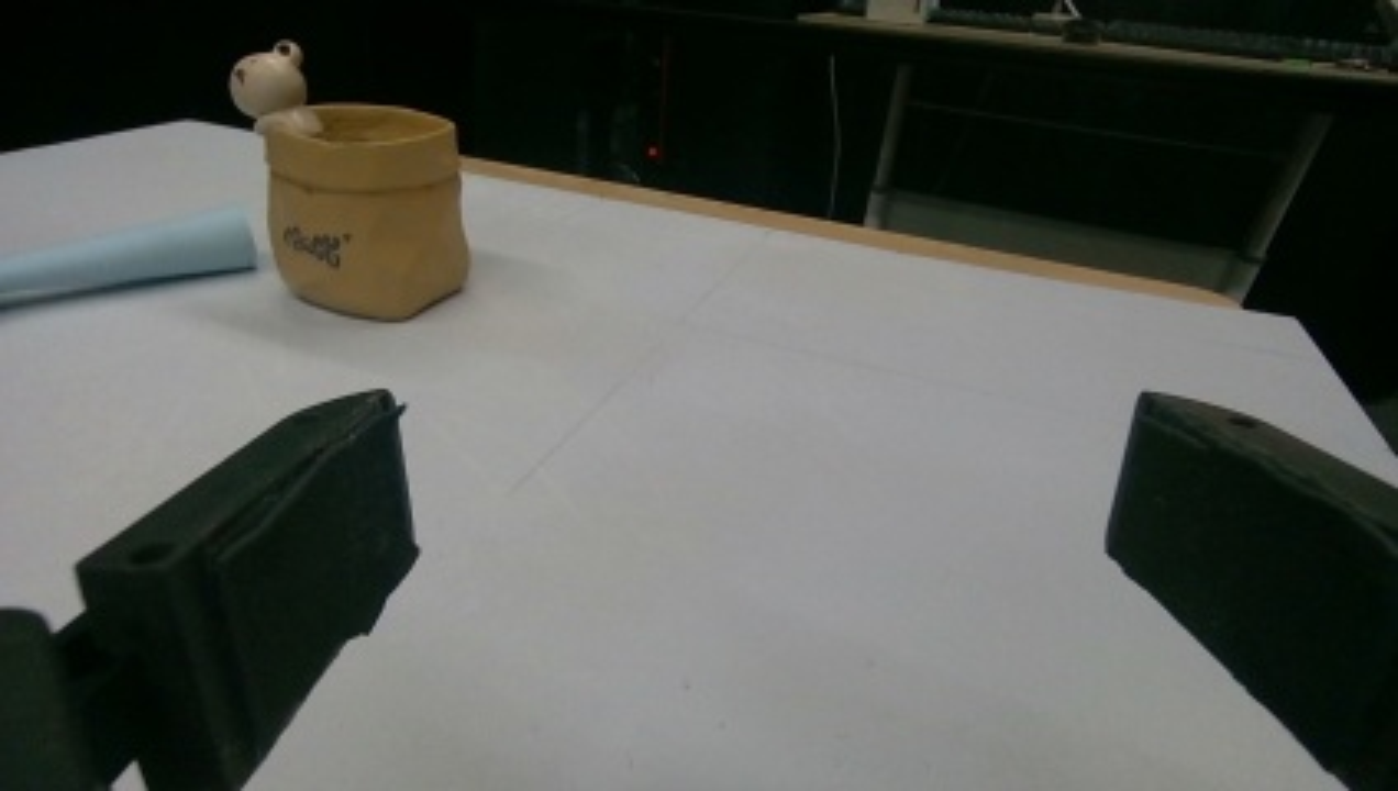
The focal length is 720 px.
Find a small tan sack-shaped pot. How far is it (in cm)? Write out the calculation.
Pixel: (370, 255)
Endpoints: (268, 212), (459, 212)
Size in the image = 459 - 268 = 191 px
Real size ≈ 7.9 cm
Depth = focal length * real size / size in the image = 720 * 7.9 / 191 = 29.8 cm
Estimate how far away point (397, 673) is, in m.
0.166
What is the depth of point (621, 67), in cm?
197.8
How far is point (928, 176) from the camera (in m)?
1.664
